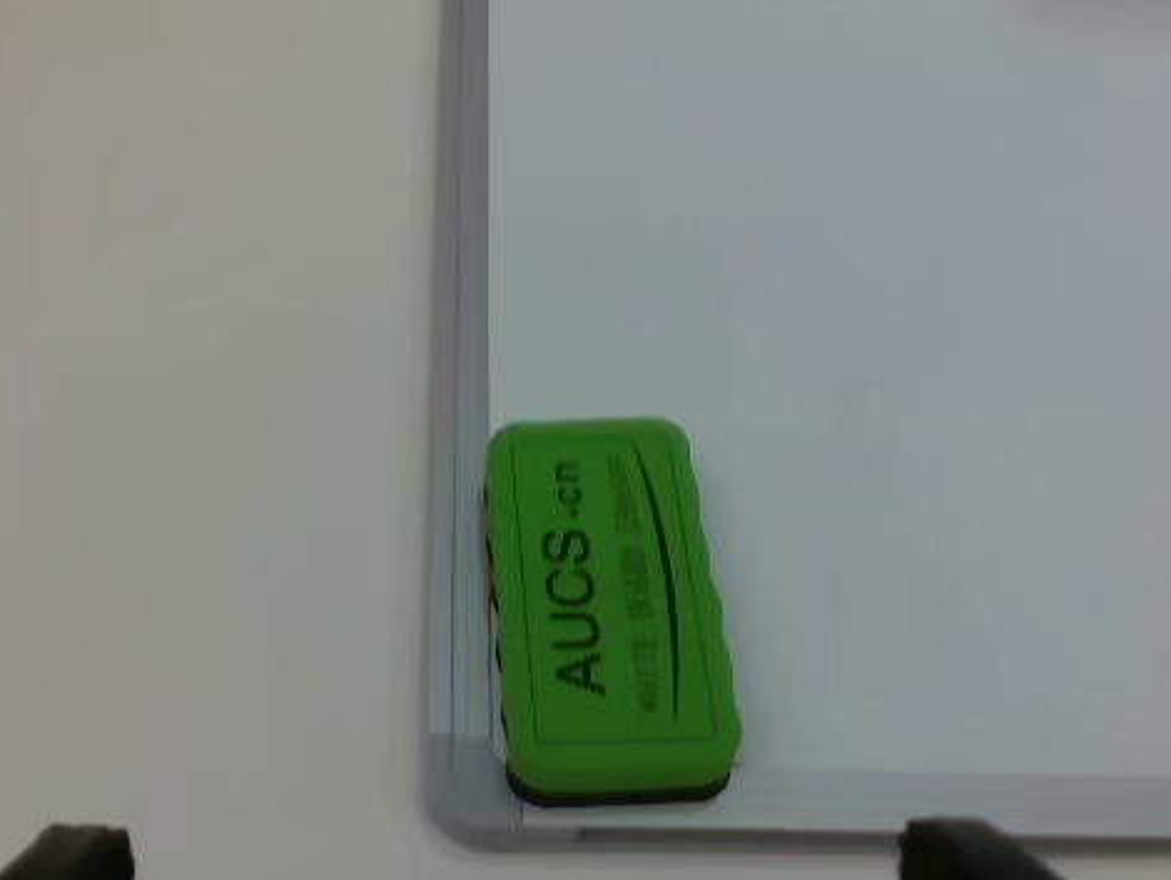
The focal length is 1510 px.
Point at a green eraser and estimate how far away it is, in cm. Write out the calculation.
Pixel: (614, 614)
Opposite edges: (497, 622), (720, 602)
Apparent span = √((720 - 497)² + (622 - 602)²) = 224 px
True span ≈ 5.9 cm
Distance = focal length × true span / apparent span = 1510 × 5.9 / 224 = 39.8 cm
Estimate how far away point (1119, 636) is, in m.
0.424
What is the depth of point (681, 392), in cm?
47.0
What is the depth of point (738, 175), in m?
0.524
